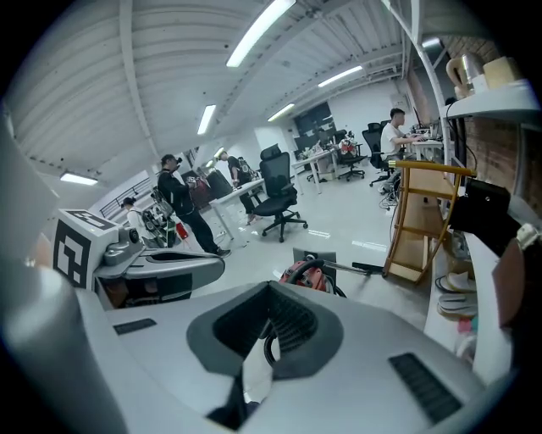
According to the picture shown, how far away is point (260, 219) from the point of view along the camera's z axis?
8.321ft

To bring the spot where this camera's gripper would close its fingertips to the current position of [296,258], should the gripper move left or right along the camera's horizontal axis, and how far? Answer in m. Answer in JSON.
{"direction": "right", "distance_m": 0.180}

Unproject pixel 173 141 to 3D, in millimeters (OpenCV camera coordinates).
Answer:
(-2913, -2383, 2941)

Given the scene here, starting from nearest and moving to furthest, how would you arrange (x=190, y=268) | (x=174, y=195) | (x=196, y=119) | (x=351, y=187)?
(x=190, y=268)
(x=174, y=195)
(x=351, y=187)
(x=196, y=119)

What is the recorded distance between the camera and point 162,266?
0.312 ft

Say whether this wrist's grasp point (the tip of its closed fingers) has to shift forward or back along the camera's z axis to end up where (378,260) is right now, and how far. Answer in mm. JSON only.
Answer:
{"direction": "forward", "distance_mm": 740}

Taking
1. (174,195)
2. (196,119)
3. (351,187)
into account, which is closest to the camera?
(174,195)

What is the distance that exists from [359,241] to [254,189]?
1.546 m

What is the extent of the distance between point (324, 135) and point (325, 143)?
0.311 meters

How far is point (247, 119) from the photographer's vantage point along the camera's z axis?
397.5 cm

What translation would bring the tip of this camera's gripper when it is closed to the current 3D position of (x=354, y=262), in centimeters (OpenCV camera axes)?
(71.4, 29.9, 82.7)

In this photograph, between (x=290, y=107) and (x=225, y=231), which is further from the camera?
(x=290, y=107)

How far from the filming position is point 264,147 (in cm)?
432.5

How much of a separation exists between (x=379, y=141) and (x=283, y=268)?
2541mm

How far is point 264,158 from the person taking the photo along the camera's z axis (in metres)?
1.735

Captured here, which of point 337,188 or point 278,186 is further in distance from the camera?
point 337,188

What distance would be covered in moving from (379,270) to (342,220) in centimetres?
85.1

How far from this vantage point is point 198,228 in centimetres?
156.9

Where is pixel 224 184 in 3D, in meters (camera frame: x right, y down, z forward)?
(-0.646, -0.514, 1.738)

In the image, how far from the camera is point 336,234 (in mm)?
1353

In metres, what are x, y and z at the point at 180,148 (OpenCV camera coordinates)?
(-3.039, -2.440, 3.509)

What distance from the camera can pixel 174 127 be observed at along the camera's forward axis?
2351 mm

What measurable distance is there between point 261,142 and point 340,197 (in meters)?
3.589

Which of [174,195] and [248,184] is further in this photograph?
[248,184]

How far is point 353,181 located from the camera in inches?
98.18

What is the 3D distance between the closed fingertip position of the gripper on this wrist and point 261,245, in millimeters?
1665

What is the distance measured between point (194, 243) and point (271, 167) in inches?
98.51
